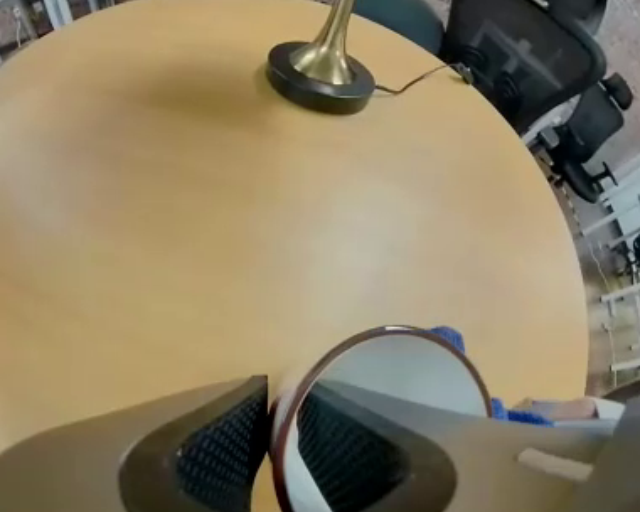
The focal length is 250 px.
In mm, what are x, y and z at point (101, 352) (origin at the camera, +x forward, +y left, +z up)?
(116, 132, -61)

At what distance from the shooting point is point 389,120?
28.9cm

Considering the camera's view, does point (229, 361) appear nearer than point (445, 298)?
Yes

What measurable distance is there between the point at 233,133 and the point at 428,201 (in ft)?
0.66

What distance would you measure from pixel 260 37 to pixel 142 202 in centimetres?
31.9

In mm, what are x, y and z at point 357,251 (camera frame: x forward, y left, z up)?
(200, -30, 3)

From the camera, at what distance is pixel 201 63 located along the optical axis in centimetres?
24.2

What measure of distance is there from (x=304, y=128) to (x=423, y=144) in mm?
151

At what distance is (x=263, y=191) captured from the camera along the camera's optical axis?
0.20 metres

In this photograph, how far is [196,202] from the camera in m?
0.17

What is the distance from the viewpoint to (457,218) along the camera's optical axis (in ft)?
0.84

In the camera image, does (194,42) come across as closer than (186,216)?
No

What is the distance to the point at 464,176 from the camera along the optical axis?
0.29 metres

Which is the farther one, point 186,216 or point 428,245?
point 428,245

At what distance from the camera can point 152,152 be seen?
7.00 inches

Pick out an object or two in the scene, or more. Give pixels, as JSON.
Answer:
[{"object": "white mug", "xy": [396, 393]}]

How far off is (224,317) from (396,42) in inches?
23.77

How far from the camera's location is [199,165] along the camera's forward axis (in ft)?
0.61
